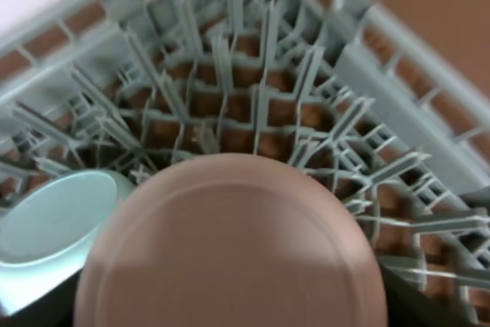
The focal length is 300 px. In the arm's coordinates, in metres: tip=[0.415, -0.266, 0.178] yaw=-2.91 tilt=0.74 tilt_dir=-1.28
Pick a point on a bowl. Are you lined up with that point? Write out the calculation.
Bowl: at (44, 226)
Going straight down, the gripper lands at: (235, 270)
Error right in the image ≈ -0.129 m
Error up in the image ≈ 0.021 m
Image right, in the arm's axes = (cos(yaw), sin(yaw)) = (cos(-2.91), sin(-2.91)) = (-0.973, -0.230)
Image up, in the arm's axes = (-sin(yaw), cos(yaw)) = (0.230, -0.973)
Move = error right × image right + error up × image up = -0.129 × (-0.973, -0.230) + 0.021 × (0.230, -0.973) = (0.130, 0.009) m
Goal = tip + move = (0.415, -0.266) + (0.130, 0.009) = (0.545, -0.257) m
Length of the move = √(0.130² + 0.009²) = 0.130 m
Lined up (within 0.02 m)? 0.130 ≥ 0.02, so no
